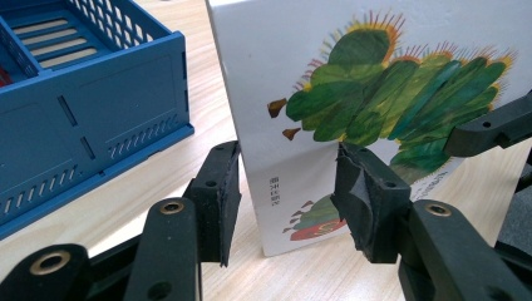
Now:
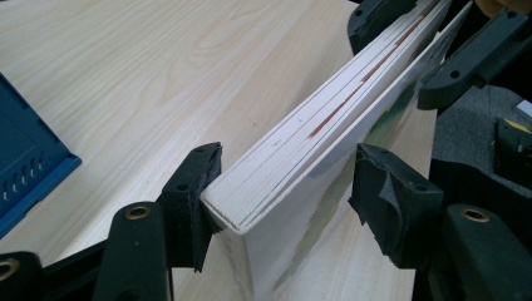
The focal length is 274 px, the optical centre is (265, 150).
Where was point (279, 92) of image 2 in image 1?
hidden
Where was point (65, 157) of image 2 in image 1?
[185, 124]
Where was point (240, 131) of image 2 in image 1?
hidden
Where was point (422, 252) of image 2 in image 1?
on the gripper
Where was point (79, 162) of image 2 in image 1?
[193, 132]
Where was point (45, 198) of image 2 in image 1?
[163, 151]
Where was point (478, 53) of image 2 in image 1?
moved
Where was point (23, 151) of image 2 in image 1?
[167, 109]
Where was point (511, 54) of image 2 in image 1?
moved
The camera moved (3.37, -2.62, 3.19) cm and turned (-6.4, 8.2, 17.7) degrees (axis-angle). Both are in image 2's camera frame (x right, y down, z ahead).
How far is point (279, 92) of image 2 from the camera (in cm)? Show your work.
Same point in image 1: hidden, so can't triangulate
Depth ≈ 27.4 cm
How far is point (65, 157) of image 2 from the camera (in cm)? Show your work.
Same point in image 1: (185, 124)
Lens distortion: small
With the camera's turn undone = (185, 124) rotated by (6.4, -8.2, -17.7) degrees = (130, 125)
Shift in x = 130 − 65 = 65 px
Pixels from centre = 130 − 265 = -135 px
Depth = (focal length × move right − pixels from centre × move ahead) ÷ shift = (274 × 3.37 − (-135) × 3.19) ÷ 65 = (923.38 − (-430.65)) ÷ 65 = 1354.03 ÷ 65 = 20.8 cm
